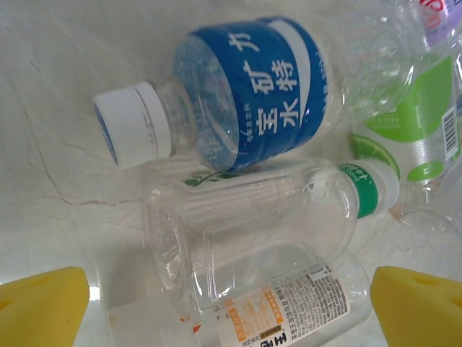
How much should the claw move across and up or down to aim at the blue-label bottle at pixel (x=246, y=94)? Round it. 0.01 metres right, then 0.05 metres up
If the hand keeps moving straight where it points, how far until the fingertips are level with the blue-label bottle at pixel (x=246, y=94)? Round it. About 0.03 metres
